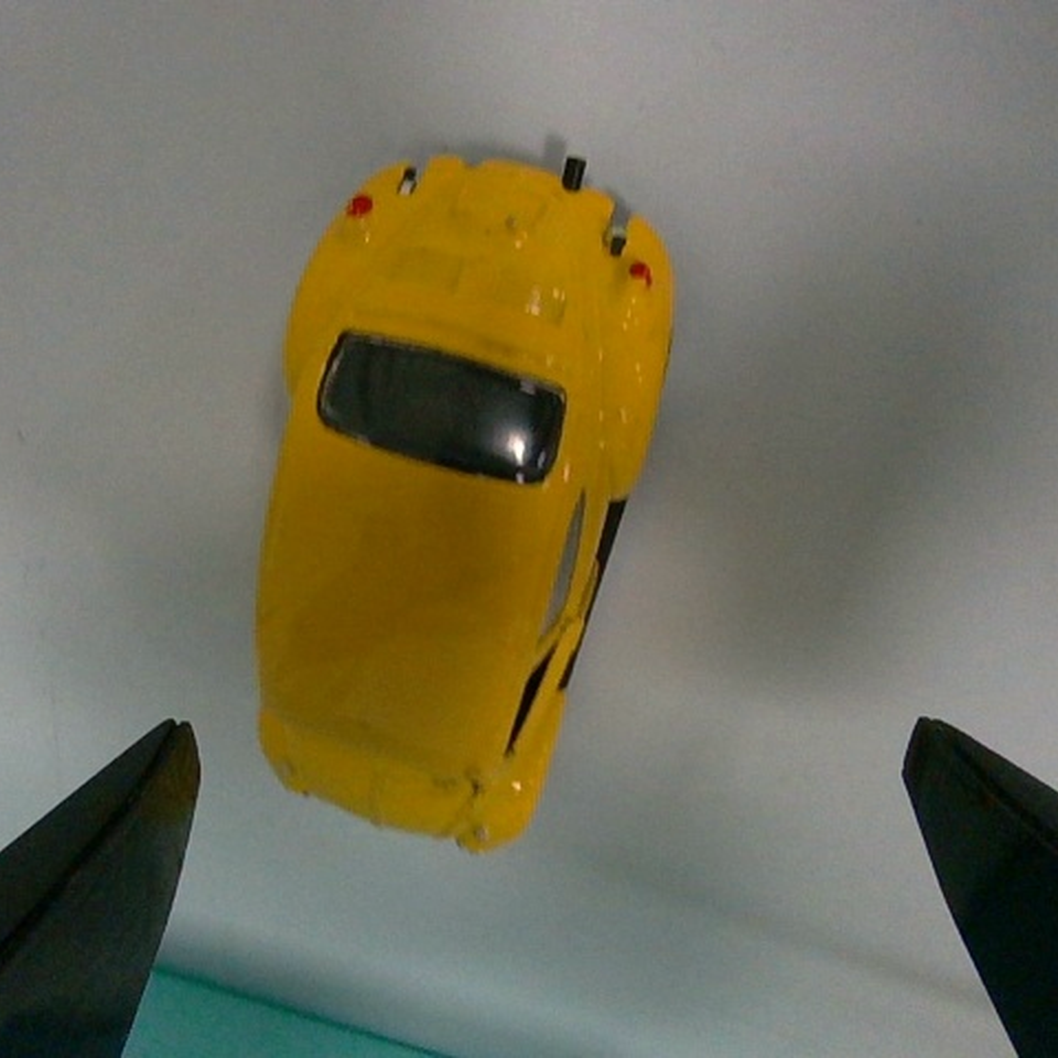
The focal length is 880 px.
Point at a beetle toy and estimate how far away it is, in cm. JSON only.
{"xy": [448, 508], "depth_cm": 8.8}
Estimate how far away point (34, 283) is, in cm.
13.2
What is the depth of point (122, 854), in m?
0.081
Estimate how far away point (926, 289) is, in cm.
10.1
